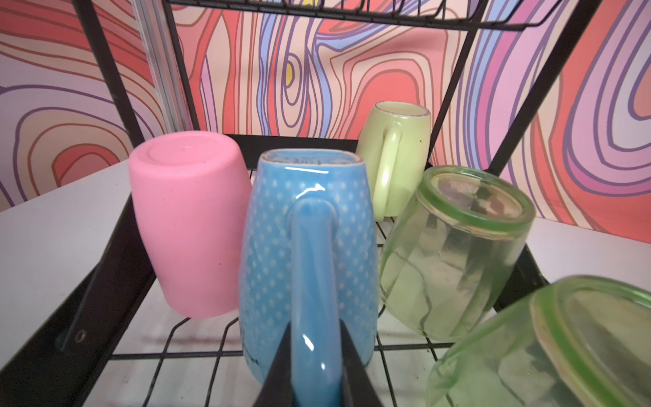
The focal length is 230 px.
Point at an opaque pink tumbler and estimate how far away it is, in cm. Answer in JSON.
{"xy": [186, 226], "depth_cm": 12.3}
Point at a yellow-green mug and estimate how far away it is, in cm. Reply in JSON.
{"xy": [398, 155], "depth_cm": 22.2}
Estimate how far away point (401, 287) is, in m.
0.160
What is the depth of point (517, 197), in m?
0.137
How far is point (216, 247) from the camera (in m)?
0.135
